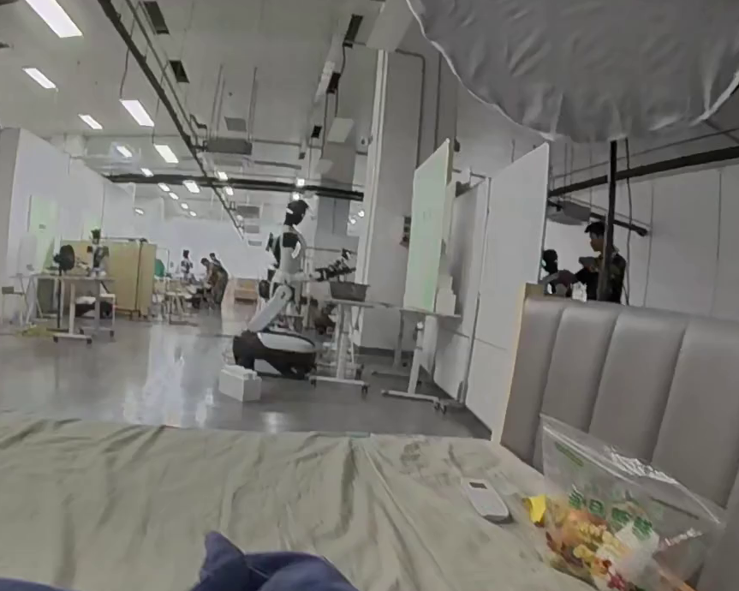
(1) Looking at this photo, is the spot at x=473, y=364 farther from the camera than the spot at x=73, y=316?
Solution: No.
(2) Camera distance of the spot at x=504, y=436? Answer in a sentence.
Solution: From the lens, the spot at x=504, y=436 is about 1.07 meters away.
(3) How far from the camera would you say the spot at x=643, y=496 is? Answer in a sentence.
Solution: The camera sees the spot at x=643, y=496 at a depth of 0.44 meters.
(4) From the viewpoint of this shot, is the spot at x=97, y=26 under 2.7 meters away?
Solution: No.
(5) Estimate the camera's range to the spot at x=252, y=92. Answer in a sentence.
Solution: From where the picture was taken, the spot at x=252, y=92 is about 7.41 meters away.
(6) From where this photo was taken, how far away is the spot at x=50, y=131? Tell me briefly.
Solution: The scene depth at the spot at x=50, y=131 is 6.47 meters.
